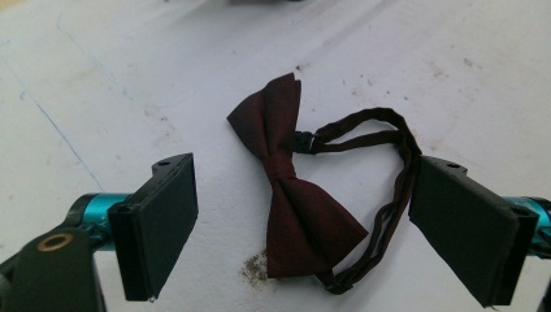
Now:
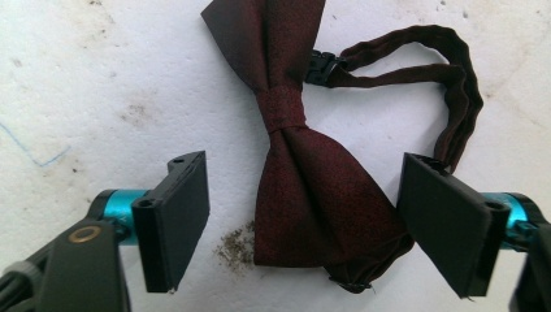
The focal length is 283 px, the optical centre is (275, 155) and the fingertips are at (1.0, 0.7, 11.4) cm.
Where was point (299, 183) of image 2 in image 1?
[292, 213]
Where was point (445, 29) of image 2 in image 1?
[385, 109]
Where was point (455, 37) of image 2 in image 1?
[393, 113]
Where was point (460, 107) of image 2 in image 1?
[407, 156]
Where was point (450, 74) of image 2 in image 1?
[396, 136]
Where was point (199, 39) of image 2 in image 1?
[225, 133]
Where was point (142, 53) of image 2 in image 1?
[190, 145]
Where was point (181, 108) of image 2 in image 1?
[215, 176]
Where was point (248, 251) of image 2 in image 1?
[264, 271]
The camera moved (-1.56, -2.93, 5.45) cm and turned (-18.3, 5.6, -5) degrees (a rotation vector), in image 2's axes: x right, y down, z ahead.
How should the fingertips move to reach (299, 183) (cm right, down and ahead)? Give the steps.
Same point in image 1: (292, 213)
Lens distortion: small
With the camera's turn undone = (292, 213) rotated by (18.3, -5.6, 5) degrees = (263, 122)
Disparity in y = 122 - 183 = -61 px
Pixels from centre = 122 - 155 = -33 px
Depth = (focal length * move down - pixels from centre * move ahead) / disparity = (283 * (-2.93) - (-33) * 5.45) / (-61) = (-829.19 - (-179.85)) / (-61) = -649.34 / (-61) = 10.6 cm
Right of the camera = (x - centre x) * depth / focal length = (299 - 275) * 10.6 / 283 = 0.9 cm
Down from the camera = (y - centre y) * depth / focal length = (183 - 155) * 10.6 / 283 = 1.0 cm
Offset = (right, down, depth) - fingertips = (0.9, 1.0, 10.6) - (1.0, 0.7, 11.4) = (-0.1, 0.3, -0.8) cm
If I closed now, would that point be between the fingertips? yes
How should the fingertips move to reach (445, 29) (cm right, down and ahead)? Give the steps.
Same point in image 1: (385, 109)
Lens distortion: small
With the camera's turn undone = (385, 109) rotated by (18.3, -5.6, 5) degrees = (372, 21)
Disparity in x = 372 - 445 = -73 px
Pixels from centre = 372 - 275 = 97 px
Depth = (focal length * move right - pixels from centre * move ahead) / disparity = (283 * (-1.56) - 97 * 5.45) / (-73) = (-441.48 - 528.65) / (-73) = -970.13 / (-73) = 13.3 cm
Right of the camera = (x - centre x) * depth / focal length = (445 - 275) * 13.3 / 283 = 8.0 cm
Down from the camera = (y - centre y) * depth / focal length = (29 - 155) * 13.3 / 283 = -5.9 cm
Offset = (right, down, depth) - fingertips = (8.0, -5.9, 13.3) - (1.0, 0.7, 11.4) = (7.0, -6.6, 1.9) cm
If I closed now, would that point be between the fingertips? no
